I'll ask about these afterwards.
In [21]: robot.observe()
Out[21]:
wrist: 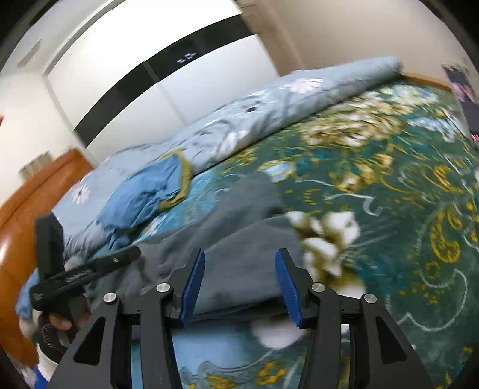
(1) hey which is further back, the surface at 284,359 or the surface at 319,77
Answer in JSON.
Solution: {"answer": "surface at 319,77"}
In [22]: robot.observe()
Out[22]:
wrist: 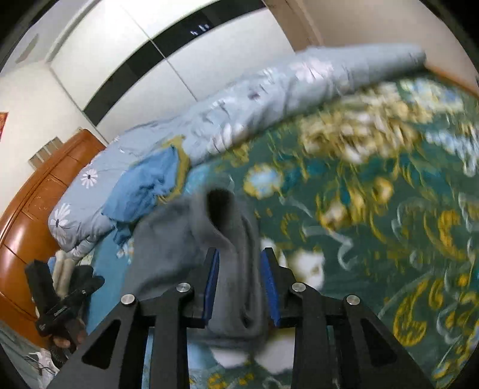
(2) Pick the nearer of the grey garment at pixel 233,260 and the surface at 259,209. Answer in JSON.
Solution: {"answer": "grey garment at pixel 233,260"}
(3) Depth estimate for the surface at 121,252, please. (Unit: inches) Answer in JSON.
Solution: {"answer_in": 17.6}
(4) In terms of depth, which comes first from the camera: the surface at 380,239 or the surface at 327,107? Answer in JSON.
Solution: {"answer": "surface at 380,239"}
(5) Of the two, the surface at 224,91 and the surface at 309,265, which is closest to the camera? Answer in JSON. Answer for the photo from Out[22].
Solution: {"answer": "surface at 309,265"}
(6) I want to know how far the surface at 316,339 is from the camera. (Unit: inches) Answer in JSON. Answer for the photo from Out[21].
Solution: {"answer_in": 1.9}
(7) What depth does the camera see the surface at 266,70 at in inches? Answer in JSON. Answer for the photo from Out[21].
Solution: {"answer_in": 54.7}
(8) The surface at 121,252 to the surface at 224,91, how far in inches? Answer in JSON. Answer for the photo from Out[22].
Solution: {"answer_in": 39.5}
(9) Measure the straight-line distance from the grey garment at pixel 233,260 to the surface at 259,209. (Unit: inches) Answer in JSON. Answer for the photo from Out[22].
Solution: {"answer_in": 4.3}
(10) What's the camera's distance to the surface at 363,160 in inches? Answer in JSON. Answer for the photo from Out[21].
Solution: {"answer_in": 8.6}
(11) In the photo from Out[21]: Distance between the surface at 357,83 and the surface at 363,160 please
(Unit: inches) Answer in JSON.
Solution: {"answer_in": 14.9}
